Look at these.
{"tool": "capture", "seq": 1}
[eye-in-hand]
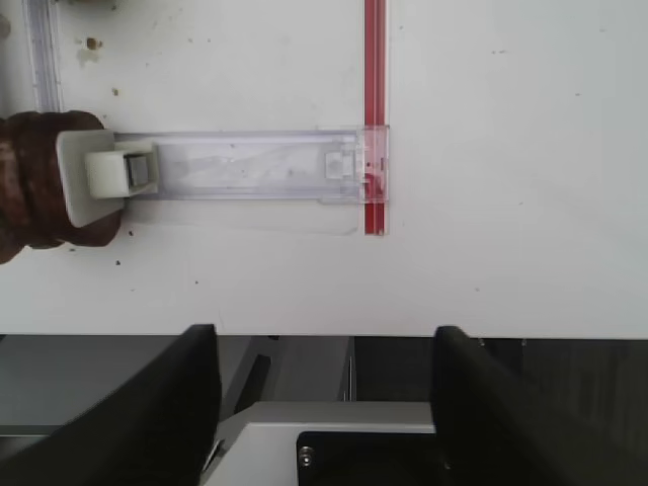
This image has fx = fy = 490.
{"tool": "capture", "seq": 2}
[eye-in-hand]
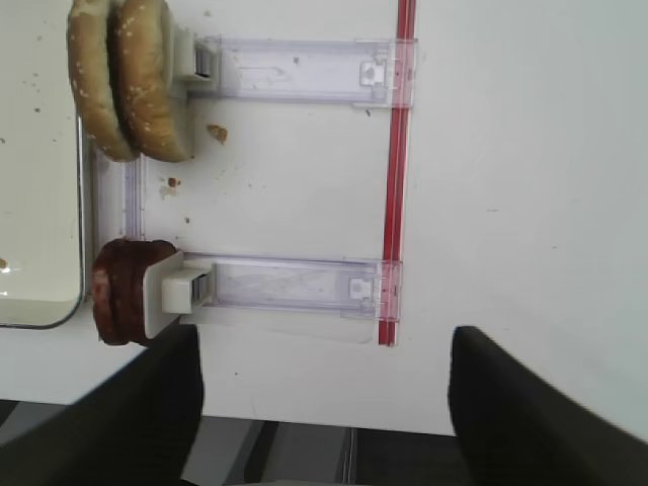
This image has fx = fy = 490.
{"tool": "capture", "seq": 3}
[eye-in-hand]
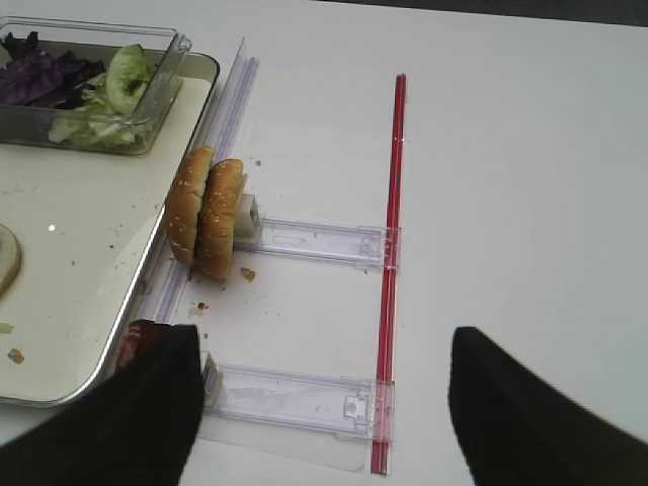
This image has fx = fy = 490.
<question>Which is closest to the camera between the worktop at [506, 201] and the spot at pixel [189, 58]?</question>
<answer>The worktop at [506, 201]</answer>
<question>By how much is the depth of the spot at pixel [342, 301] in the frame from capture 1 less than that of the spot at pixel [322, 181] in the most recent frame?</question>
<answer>0.180 metres</answer>
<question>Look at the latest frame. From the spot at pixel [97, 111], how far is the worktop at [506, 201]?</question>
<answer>About 0.381 metres</answer>
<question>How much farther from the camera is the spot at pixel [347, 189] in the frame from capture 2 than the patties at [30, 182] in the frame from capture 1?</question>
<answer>0.101 metres</answer>
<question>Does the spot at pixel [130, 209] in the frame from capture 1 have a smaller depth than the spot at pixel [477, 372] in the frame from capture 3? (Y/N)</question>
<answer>N</answer>
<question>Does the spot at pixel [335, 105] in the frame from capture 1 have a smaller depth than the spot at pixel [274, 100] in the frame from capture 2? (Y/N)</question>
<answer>Y</answer>
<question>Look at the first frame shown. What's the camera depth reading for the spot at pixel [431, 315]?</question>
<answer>About 0.267 metres</answer>
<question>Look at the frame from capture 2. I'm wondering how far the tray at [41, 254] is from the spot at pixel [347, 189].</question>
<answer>About 0.202 metres</answer>
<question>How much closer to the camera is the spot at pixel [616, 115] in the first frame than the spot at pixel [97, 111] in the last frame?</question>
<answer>0.219 metres</answer>
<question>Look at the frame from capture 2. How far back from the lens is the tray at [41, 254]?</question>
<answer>About 0.321 metres</answer>
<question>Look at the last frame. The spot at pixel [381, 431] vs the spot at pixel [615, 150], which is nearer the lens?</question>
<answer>The spot at pixel [381, 431]</answer>
